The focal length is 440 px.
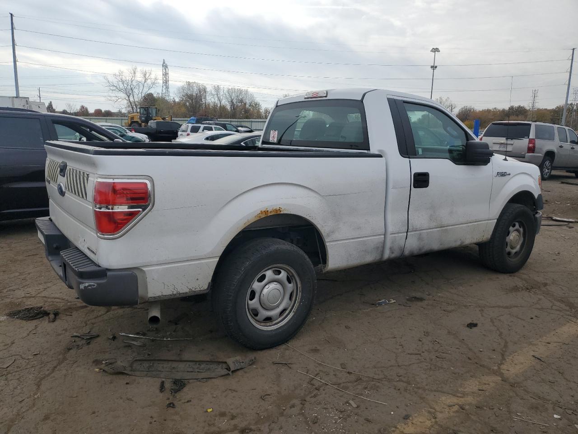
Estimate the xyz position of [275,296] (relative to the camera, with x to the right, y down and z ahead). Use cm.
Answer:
(-10, 58, 316)

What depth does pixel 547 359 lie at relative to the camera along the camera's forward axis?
3.21 meters

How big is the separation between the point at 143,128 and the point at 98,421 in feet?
107

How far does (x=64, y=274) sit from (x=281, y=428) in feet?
5.78

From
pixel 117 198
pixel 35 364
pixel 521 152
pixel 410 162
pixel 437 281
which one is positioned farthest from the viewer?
pixel 521 152

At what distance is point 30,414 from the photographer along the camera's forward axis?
2482mm

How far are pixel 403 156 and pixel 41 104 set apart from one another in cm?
3484

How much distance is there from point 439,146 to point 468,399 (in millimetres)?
2365

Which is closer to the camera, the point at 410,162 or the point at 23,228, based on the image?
the point at 410,162

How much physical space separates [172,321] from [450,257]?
3.76 m

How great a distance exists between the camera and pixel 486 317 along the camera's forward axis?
3924 mm

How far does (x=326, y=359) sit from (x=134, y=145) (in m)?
2.34

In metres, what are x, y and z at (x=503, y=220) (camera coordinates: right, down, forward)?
(2.37, 0.04, 4.81)

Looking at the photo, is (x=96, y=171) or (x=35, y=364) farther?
(x=35, y=364)

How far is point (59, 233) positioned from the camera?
3.33m

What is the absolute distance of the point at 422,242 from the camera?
4.05 meters

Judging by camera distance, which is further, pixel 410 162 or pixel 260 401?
pixel 410 162

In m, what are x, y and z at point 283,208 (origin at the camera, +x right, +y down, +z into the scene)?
(-0.04, -0.06, 3.09)

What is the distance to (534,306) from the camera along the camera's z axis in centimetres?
420

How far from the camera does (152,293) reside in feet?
8.80

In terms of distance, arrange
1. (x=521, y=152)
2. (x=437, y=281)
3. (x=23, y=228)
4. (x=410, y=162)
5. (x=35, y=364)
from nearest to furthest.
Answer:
(x=35, y=364) → (x=410, y=162) → (x=437, y=281) → (x=23, y=228) → (x=521, y=152)

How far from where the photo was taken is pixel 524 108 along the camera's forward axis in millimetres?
11398

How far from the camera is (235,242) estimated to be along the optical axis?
128 inches
